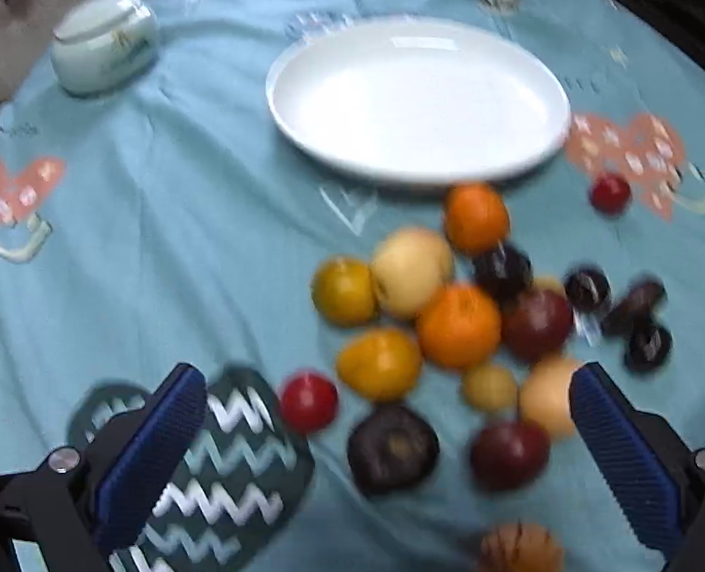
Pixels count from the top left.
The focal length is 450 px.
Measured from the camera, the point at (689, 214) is 0.299 m away.
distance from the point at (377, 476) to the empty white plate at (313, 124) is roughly 0.272 m
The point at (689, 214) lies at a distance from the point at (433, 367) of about 0.262 m.
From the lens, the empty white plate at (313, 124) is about 0.351 m away.
